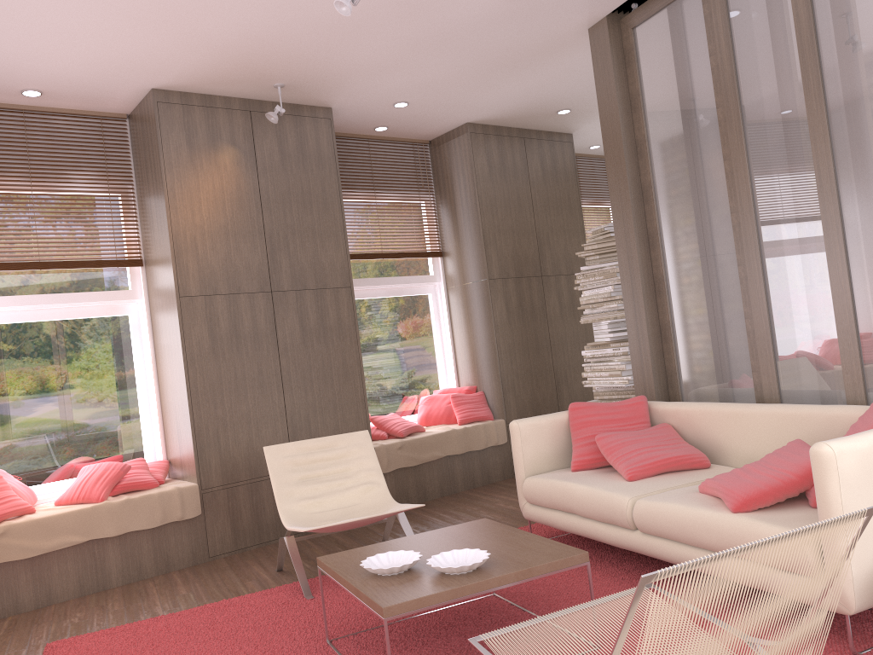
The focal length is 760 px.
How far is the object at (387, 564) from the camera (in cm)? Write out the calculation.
Edges: (360, 565), (422, 556)
Physical size ≈ 24.4 cm
Size in the image = √((422 - 360)² + (565 - 556)²) = 63 px
Depth = focal length · physical size / size in the image = 760 · 24.4 / 63 = 294.3 cm
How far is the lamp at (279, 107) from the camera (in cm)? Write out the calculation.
Edges: (284, 85), (272, 123)
Physical size ≈ 28.3 cm
Size in the image = √((284 - 272)² + (123 - 85)²) = 40 px
Depth = focal length · physical size / size in the image = 760 · 28.3 / 40 = 537.7 cm
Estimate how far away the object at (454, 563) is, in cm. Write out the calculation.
Edges: (427, 563), (488, 558)
Physical size ≈ 23.8 cm
Size in the image = √((488 - 427)² + (563 - 558)²) = 61 px
Depth = focal length · physical size / size in the image = 760 · 23.8 / 61 = 296.5 cm
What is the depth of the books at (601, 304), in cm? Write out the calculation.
Edges: (581, 305), (623, 303)
Physical size ≈ 34.9 cm
Size in the image = √((623 - 581)² + (305 - 303)²) = 42 px
Depth = focal length · physical size / size in the image = 760 · 34.9 / 42 = 631.5 cm
